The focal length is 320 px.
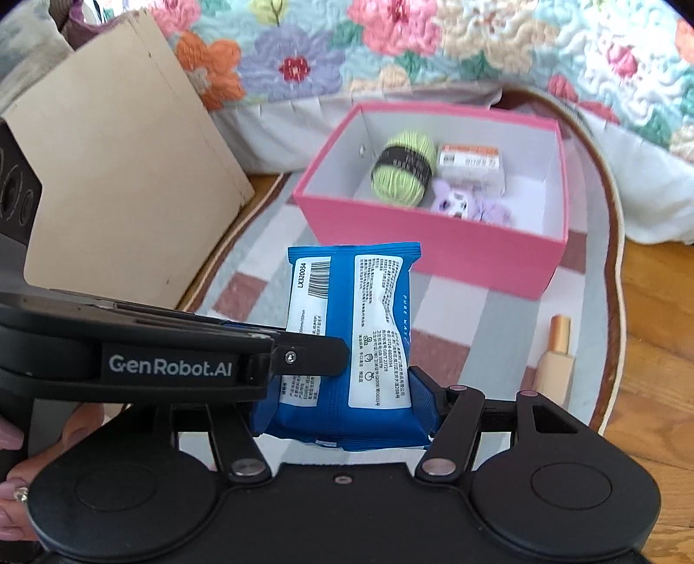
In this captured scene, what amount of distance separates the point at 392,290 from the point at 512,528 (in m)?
0.120

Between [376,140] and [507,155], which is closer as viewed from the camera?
[507,155]

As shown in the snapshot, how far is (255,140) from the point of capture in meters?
0.490

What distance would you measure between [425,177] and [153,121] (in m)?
0.363

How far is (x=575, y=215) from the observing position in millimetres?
337

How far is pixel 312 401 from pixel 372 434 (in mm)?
28

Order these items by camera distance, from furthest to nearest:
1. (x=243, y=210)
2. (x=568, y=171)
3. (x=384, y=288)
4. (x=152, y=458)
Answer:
1. (x=243, y=210)
2. (x=568, y=171)
3. (x=384, y=288)
4. (x=152, y=458)

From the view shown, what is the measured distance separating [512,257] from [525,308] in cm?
7.6

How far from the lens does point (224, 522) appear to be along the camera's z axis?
0.042 meters

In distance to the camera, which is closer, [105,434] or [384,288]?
[105,434]

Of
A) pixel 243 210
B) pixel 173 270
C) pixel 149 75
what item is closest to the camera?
pixel 149 75

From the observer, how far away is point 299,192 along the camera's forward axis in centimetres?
34.0

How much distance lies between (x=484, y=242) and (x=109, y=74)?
463mm

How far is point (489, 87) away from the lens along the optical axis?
0.345 meters

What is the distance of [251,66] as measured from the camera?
0.379m

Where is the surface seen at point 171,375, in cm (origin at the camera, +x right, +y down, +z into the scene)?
(-4.0, 1.7, 6.7)

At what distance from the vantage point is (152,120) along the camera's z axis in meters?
0.319

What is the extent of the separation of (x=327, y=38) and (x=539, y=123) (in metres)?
0.316

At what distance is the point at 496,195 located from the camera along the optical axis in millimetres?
377

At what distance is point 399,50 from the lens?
0.353 m

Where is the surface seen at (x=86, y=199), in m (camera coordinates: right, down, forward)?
(-0.301, -0.119, 0.277)

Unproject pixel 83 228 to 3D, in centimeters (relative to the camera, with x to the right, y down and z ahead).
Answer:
(-30.8, -8.5, 28.4)

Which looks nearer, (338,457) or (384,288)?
(384,288)
